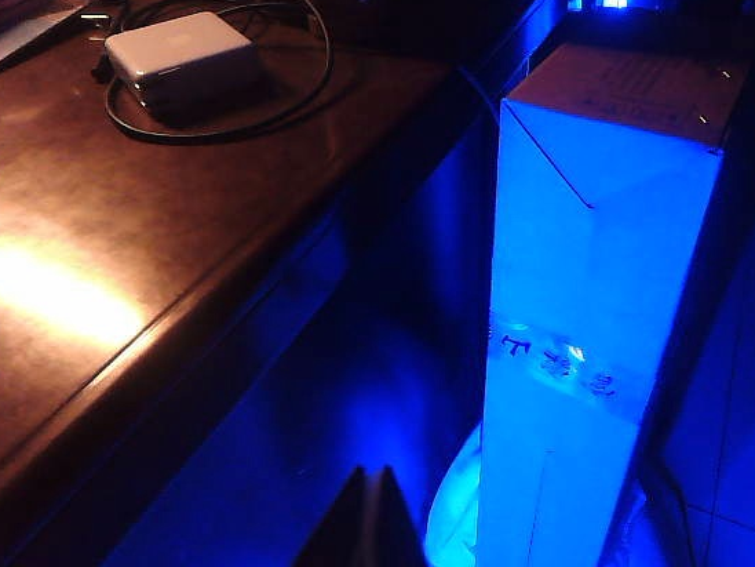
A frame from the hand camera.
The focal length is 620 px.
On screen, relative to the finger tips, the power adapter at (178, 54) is higher.
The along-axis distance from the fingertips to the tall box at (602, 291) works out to 24 centimetres.
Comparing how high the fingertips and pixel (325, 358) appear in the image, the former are lower.
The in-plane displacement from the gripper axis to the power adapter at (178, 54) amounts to 16 centimetres to the left and 3 centimetres down.
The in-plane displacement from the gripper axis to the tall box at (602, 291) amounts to 11 centimetres to the right and 14 centimetres down.
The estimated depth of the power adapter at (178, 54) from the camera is 40 centimetres.
